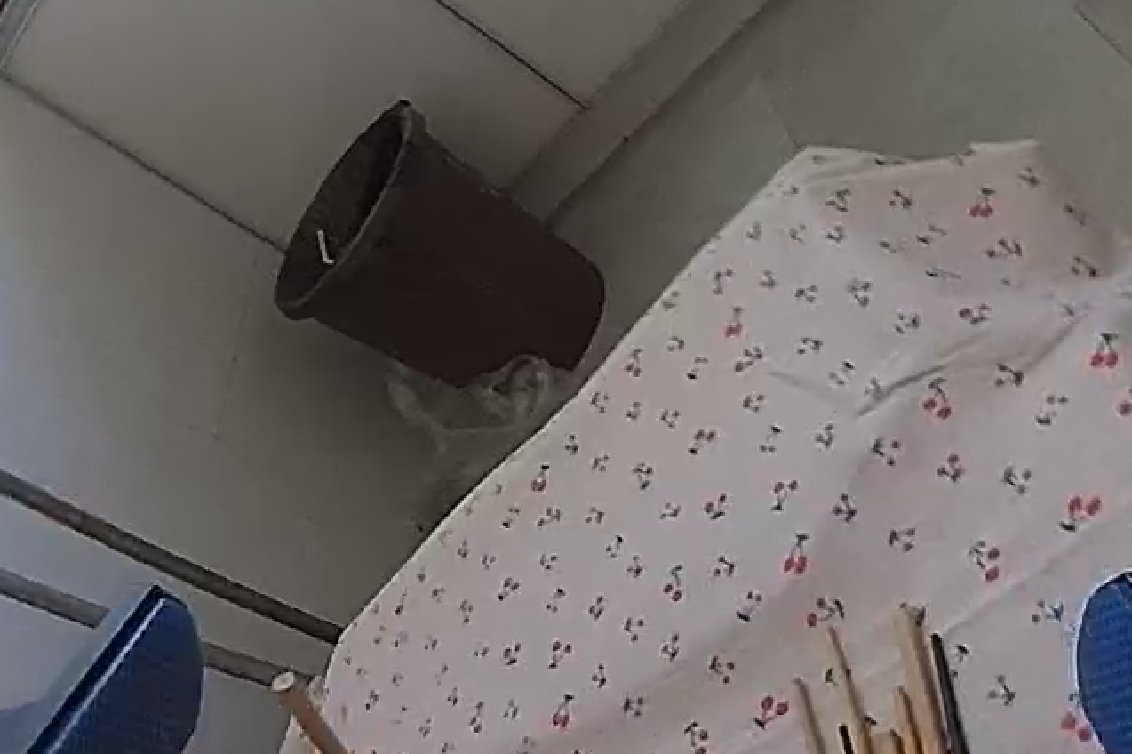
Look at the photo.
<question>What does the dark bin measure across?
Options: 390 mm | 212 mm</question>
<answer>212 mm</answer>
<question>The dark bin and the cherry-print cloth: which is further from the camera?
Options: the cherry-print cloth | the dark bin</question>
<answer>the dark bin</answer>
